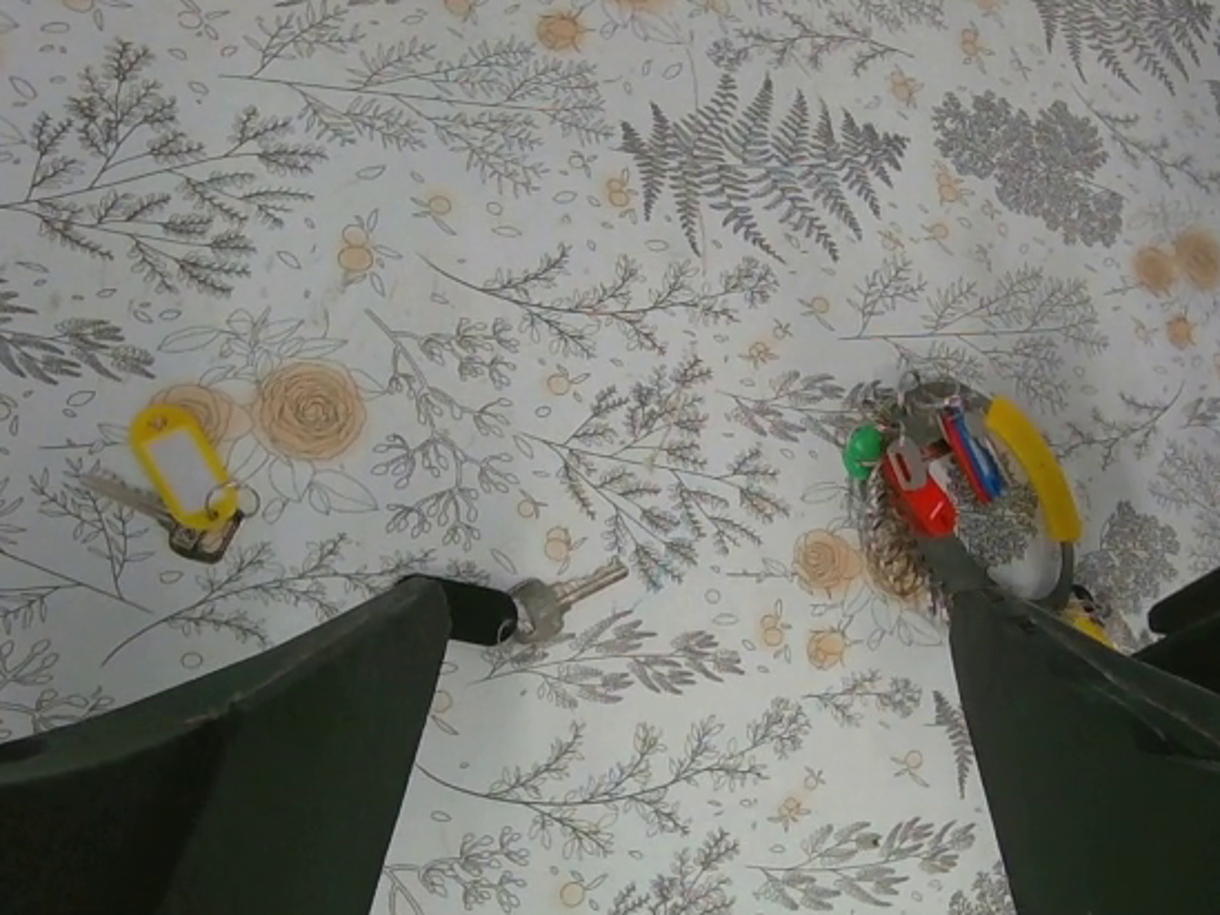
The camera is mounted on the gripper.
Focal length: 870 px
Measuring how far the yellow tag at x=194, y=485 is from the yellow strap at x=1005, y=418, with the tape's end hooked on the yellow tag at x=194, y=485, which way does the tape run across the photo: left or right? right
Which direction, right or left as seen in the image, should the yellow tag at x=194, y=485 be nudged to get it closer to the yellow strap at x=1005, y=418? right
